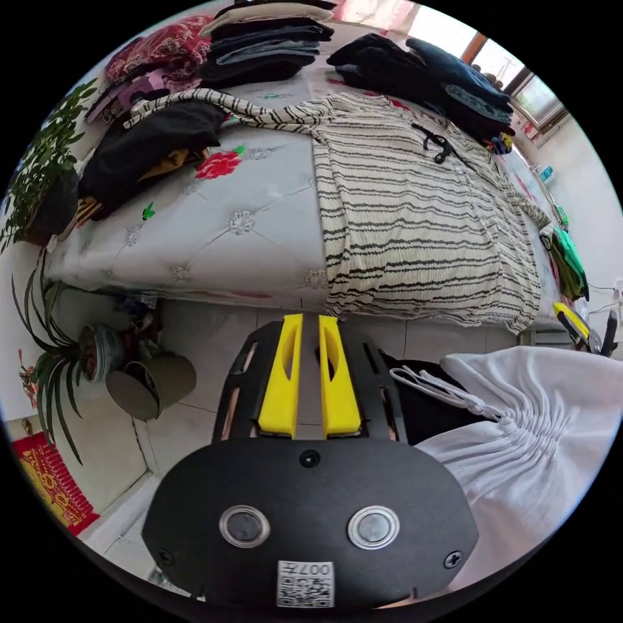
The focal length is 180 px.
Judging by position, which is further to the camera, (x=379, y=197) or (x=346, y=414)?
(x=379, y=197)

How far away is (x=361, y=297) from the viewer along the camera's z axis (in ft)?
0.873

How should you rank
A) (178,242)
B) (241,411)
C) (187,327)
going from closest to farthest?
(241,411) → (178,242) → (187,327)

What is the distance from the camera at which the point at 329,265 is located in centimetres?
22.7

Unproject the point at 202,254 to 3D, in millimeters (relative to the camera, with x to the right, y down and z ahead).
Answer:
(-152, -86, 214)

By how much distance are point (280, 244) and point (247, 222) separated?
57mm

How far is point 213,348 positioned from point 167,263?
0.943m

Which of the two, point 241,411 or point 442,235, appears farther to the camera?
point 442,235

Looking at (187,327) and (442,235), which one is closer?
(442,235)

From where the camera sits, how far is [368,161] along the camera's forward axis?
8.89 inches

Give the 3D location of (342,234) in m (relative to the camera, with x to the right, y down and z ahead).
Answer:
(0.037, -0.104, 0.217)

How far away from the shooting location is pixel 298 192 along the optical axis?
0.219 m

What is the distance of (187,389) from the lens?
0.911 metres

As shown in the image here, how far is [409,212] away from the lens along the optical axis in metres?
0.221

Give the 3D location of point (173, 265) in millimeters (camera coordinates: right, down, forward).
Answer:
(-210, -78, 220)

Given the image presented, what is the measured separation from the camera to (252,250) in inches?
8.49

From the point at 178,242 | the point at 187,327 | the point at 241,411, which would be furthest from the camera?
the point at 187,327

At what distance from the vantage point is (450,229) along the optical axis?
0.225 meters

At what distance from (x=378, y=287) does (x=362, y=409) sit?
20.8 cm

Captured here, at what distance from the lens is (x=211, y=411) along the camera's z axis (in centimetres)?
101.4

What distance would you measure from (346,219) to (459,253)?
0.189 m

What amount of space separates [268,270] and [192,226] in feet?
0.441

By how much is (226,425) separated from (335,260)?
21.1cm
